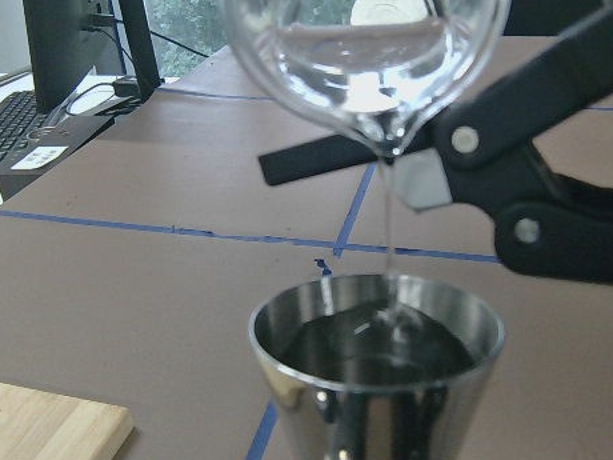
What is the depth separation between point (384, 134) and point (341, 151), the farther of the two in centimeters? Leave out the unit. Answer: 3.8
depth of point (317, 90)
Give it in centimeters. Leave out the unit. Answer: 11.9
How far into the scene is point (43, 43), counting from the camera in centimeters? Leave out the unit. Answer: 84.6
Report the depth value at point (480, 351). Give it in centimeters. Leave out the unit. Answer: 12.7
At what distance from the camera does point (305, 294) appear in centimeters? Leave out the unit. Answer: 14.4
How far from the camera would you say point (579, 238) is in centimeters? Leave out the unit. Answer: 10.6
